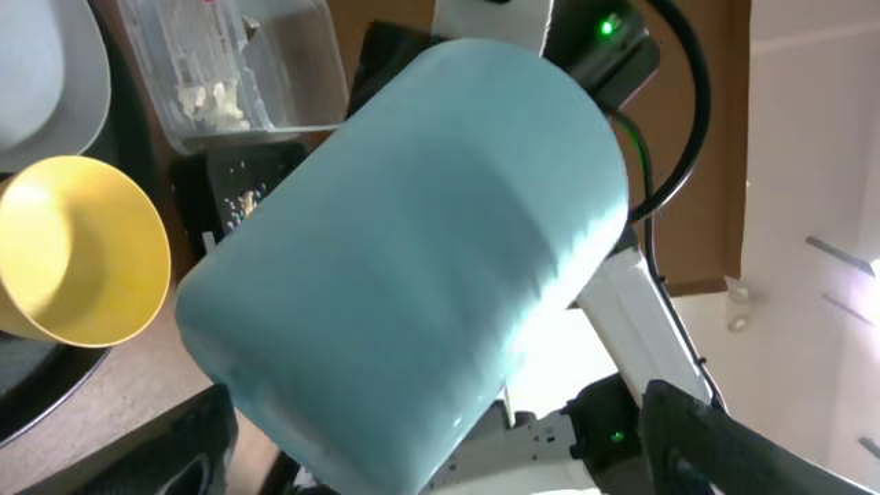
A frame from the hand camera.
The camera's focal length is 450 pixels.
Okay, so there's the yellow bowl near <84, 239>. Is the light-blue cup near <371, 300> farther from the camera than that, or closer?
Closer
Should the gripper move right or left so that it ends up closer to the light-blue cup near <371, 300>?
Left
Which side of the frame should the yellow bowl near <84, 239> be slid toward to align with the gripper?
Right
